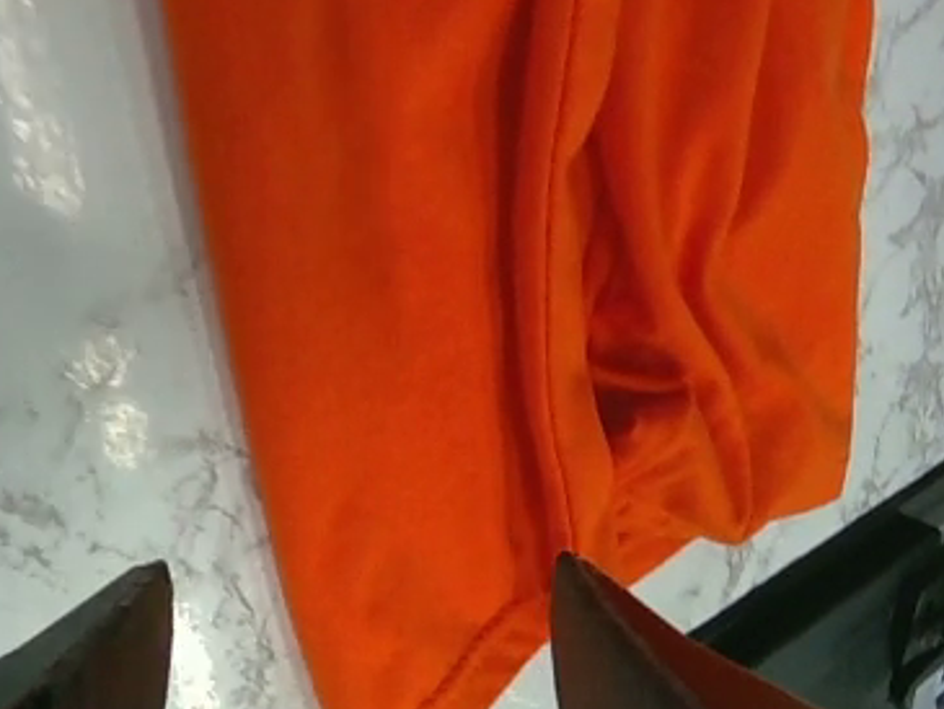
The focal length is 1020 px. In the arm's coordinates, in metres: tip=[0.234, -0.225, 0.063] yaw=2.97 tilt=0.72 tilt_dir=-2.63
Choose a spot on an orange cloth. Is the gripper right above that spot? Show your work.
Orange cloth: pixel (523, 89)
Where the gripper would land: (194, 451)
Error right in the picture ≈ 0.063 m
Error up in the picture ≈ 0.062 m
Picture right, in the arm's axes = (cos(yaw), sin(yaw)) = (cos(2.97), sin(2.97)) = (-0.985, 0.171)
Picture up, in the arm's axes = (-sin(yaw), cos(yaw)) = (-0.171, -0.985)
Move = error right · picture right + error up · picture up = 0.063 · (-0.985, 0.171) + 0.062 · (-0.171, -0.985) = (-0.073, -0.050) m
Goal = tip + move = (0.234, -0.225) + (-0.073, -0.050) = (0.161, -0.275) m
Length of the move = √((-0.073)² + (-0.050)²) = 0.088 m
Lined up (within 0.02 m)? 0.088 ≥ 0.02, so no
